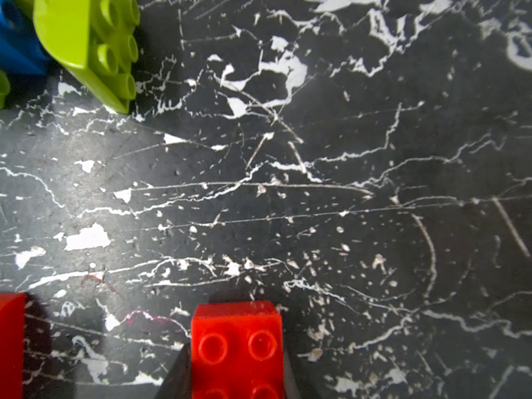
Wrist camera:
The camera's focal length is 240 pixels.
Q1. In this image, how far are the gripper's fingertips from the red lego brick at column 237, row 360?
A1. 14 millimeters

